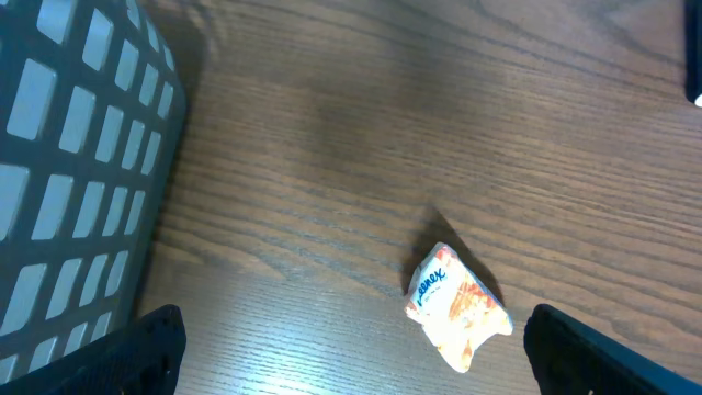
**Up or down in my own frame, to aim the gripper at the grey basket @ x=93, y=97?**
up

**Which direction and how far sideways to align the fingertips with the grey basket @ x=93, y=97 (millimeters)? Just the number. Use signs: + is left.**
110

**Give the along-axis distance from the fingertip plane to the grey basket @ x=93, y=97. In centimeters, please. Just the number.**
8.2

